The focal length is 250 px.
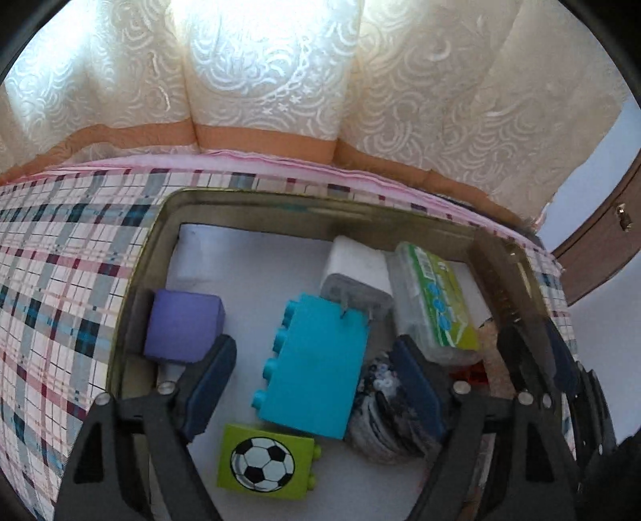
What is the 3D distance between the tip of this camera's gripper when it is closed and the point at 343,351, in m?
0.03

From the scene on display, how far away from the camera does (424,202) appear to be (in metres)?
0.23

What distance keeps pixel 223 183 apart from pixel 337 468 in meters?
0.22

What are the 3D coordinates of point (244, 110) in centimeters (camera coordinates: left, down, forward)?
(6.1, -14.3, 17.4)

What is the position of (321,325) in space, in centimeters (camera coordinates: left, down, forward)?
(-0.4, 2.4, 11.3)

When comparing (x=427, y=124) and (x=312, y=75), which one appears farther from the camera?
(x=427, y=124)

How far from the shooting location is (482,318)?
17.0 centimetres

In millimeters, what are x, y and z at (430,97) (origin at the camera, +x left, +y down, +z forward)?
(-99, -149, 149)

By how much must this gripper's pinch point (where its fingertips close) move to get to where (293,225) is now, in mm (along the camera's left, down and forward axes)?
(12, -65, 21)

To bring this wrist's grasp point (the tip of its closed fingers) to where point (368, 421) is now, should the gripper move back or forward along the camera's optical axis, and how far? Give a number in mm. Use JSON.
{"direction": "back", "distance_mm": 37}

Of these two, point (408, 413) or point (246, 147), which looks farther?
point (246, 147)

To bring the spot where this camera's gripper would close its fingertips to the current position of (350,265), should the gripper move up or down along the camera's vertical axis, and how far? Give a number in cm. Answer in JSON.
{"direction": "up", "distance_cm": 3.9}

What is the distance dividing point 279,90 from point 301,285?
0.512 ft

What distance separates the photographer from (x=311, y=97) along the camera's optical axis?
6.37 inches

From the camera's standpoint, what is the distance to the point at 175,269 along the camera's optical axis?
5.31 inches

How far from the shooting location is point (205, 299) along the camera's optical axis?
0.12 metres

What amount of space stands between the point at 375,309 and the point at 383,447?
0.07 metres

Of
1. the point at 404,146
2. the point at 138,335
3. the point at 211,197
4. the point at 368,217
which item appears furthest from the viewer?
the point at 404,146

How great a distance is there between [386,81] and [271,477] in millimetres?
264

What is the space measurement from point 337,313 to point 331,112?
0.552 ft

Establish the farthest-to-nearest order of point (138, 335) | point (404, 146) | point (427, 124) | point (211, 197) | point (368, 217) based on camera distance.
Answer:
point (404, 146), point (427, 124), point (368, 217), point (211, 197), point (138, 335)

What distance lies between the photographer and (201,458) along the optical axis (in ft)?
0.31

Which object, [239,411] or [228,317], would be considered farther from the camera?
[228,317]

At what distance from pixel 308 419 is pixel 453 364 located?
3.06 inches

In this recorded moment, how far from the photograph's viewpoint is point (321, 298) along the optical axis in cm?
12.0

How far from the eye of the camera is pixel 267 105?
0.554 feet

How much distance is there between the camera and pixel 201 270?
14.0 centimetres
